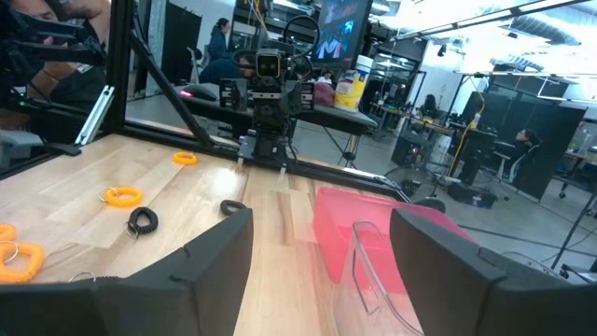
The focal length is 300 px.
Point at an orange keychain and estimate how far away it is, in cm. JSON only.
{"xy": [183, 158], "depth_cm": 65.6}
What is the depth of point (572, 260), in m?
3.012
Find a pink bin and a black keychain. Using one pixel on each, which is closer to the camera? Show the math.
Pink bin: at (345, 208), depth ≈ 55.7 cm
Black keychain: at (135, 229), depth ≈ 38.8 cm
Compare the depths: 38.8 < 55.7
Answer: black keychain
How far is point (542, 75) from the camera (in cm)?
455.1
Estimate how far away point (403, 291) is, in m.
0.410
